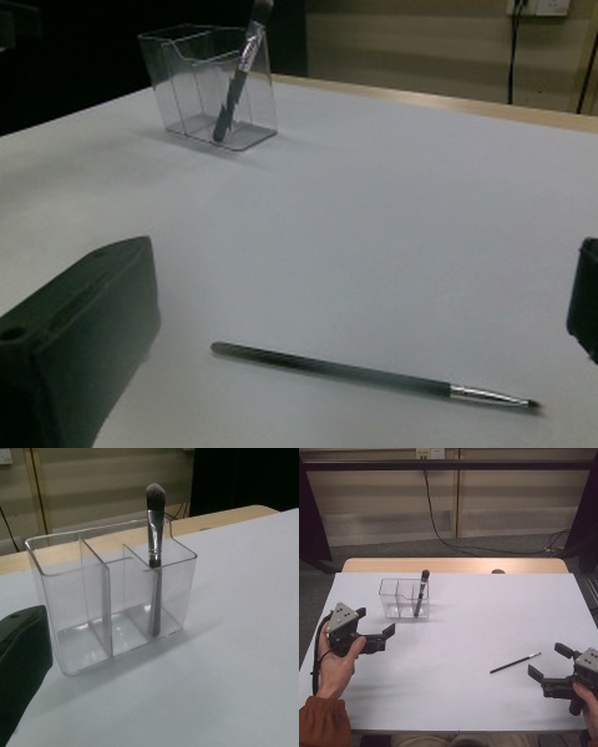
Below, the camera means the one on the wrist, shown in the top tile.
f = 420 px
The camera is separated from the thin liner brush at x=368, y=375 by 7.6 inches.
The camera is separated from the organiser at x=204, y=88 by 15.5 inches.
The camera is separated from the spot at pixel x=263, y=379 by 7.8 inches.
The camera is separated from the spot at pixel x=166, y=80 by 16.9 inches.
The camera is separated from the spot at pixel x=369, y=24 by 61.7 inches.
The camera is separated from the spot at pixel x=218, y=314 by 9.3 inches.
